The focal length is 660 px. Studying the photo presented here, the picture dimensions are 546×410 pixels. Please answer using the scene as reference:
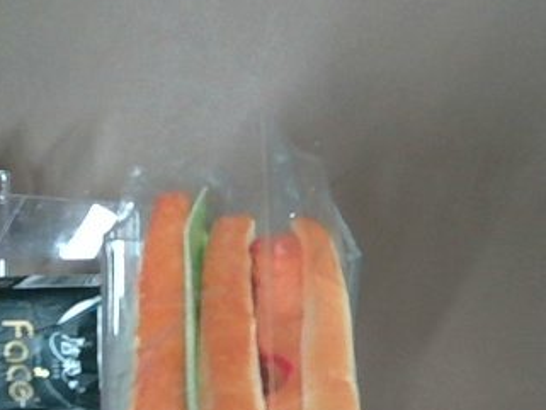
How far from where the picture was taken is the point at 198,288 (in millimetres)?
139

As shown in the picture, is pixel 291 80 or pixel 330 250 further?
pixel 291 80

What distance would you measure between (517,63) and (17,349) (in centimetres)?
26.9

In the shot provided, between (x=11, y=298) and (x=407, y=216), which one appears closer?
(x=11, y=298)

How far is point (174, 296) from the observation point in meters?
0.14

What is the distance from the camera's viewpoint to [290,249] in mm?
145

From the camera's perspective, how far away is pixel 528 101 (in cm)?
33.7

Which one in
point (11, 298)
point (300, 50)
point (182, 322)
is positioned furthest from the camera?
point (300, 50)

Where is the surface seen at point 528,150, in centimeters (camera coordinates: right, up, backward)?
(13.3, 2.8, -34.0)

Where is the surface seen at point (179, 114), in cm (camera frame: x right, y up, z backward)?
(-4.8, 4.7, -34.7)

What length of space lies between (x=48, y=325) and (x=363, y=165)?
7.09 inches

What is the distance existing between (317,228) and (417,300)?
222mm

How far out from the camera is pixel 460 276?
0.35 m

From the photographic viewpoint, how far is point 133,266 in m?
0.15

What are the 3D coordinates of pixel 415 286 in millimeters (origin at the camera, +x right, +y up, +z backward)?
(78, -45, -354)

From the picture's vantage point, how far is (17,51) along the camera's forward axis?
34.7 centimetres

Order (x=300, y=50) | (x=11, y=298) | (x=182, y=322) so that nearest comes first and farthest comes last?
(x=182, y=322) < (x=11, y=298) < (x=300, y=50)

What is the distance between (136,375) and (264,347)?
0.082 ft

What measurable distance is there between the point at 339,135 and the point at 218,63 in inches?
2.84

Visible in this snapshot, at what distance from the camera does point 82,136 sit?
1.153 feet

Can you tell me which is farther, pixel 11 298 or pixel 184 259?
pixel 11 298

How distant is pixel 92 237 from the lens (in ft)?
1.15

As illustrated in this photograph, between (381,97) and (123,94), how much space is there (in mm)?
134
